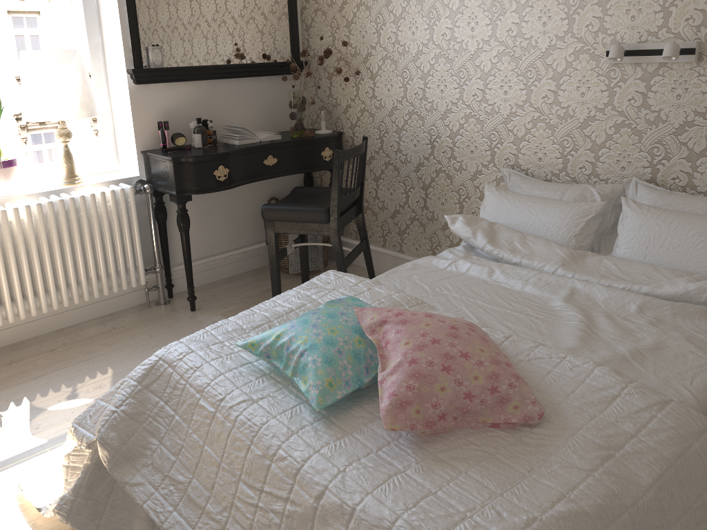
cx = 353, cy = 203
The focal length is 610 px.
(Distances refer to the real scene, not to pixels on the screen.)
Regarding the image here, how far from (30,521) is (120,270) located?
4.71 feet

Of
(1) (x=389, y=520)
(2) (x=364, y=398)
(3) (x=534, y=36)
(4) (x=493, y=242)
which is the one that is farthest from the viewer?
(3) (x=534, y=36)

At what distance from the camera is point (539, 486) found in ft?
3.56

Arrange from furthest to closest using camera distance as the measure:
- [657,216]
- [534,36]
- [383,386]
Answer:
[534,36] > [657,216] > [383,386]

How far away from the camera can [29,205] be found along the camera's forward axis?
2715 mm

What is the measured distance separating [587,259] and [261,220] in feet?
7.08

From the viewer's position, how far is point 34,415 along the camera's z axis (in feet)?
7.52

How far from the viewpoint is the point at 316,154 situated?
3.44 m

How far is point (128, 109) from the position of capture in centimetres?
314

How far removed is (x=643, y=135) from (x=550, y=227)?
0.51 m

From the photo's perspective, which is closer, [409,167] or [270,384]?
[270,384]

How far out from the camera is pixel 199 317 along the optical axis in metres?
3.10

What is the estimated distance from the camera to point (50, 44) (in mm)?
3052

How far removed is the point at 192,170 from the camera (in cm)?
297

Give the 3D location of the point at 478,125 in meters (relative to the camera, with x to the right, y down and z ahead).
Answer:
(0.60, -0.38, 2.91)

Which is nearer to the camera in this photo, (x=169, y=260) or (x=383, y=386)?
(x=383, y=386)

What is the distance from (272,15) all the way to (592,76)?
193 cm

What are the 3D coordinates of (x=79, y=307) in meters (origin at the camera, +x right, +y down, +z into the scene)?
(-1.39, 0.53, 3.08)

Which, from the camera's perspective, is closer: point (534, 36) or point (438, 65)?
point (534, 36)

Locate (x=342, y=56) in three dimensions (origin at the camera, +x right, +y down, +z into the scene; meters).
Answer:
(-0.07, -0.85, 3.53)

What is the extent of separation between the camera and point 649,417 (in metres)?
1.25

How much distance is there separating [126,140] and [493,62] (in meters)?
1.93

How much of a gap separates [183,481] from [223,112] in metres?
2.37
